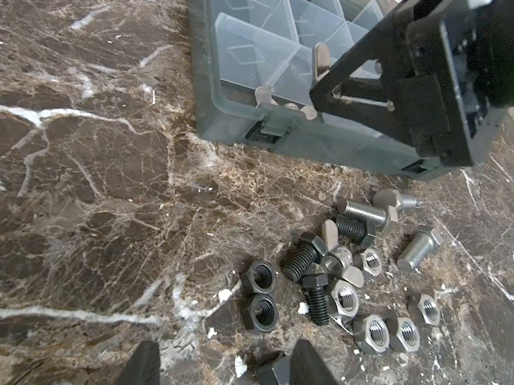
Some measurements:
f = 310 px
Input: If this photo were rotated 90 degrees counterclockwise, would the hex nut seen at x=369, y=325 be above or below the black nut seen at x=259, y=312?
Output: Above
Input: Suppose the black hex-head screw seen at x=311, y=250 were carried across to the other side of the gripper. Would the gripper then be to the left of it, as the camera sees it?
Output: No
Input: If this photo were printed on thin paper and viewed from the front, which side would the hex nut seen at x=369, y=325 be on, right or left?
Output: Right
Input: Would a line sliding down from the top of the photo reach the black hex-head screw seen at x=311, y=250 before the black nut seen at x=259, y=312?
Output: Yes
